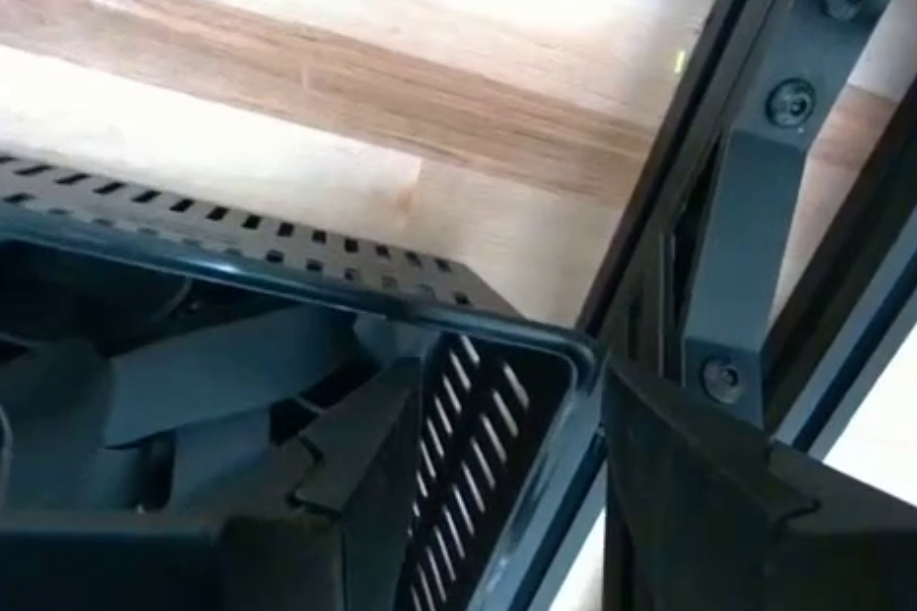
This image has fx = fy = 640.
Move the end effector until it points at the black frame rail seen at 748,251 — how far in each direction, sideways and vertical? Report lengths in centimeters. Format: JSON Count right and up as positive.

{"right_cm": 4.8, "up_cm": 1.5}

